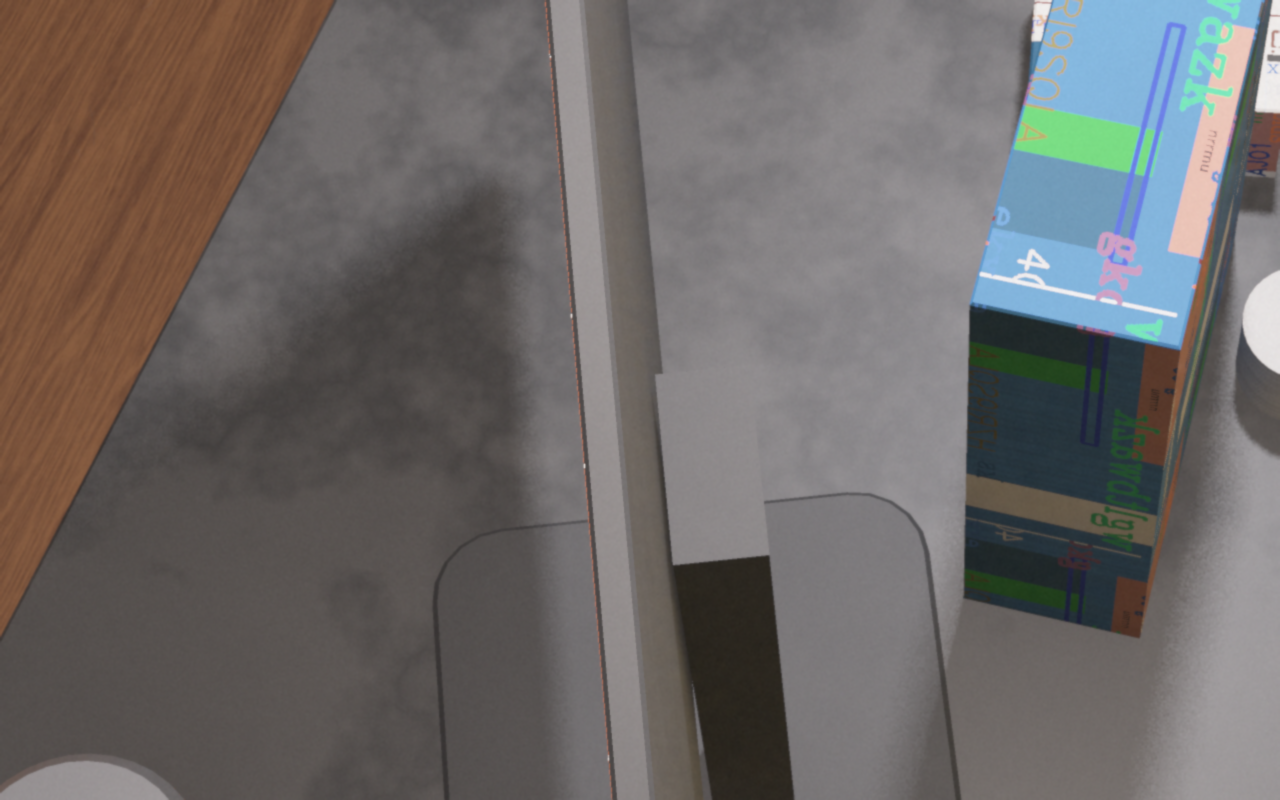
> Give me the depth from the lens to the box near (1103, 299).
101.4 centimeters
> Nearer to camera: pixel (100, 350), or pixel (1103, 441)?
Pixel (1103, 441)
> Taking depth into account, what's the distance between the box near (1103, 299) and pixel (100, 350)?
118.1 centimeters
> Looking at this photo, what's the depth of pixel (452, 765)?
119.0 centimeters
